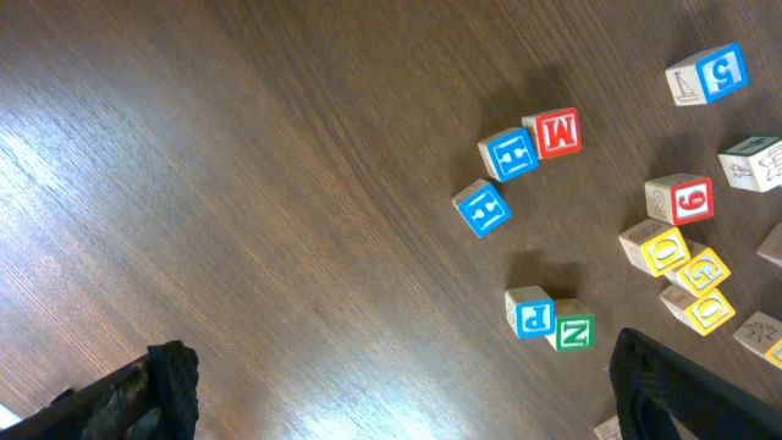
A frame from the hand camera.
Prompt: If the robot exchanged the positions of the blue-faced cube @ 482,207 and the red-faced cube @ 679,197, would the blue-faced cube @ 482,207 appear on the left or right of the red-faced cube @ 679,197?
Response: right

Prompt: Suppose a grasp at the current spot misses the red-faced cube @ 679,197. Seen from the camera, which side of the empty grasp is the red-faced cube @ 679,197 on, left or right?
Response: right

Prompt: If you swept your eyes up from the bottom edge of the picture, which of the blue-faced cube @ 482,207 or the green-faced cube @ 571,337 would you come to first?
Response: the green-faced cube

